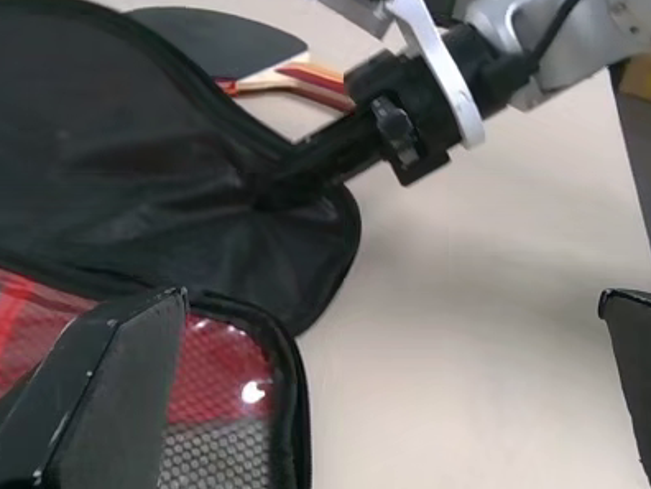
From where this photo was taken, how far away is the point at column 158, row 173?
About 0.344 meters.
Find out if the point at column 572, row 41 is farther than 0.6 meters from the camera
no
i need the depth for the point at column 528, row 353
It's 0.305 meters away.
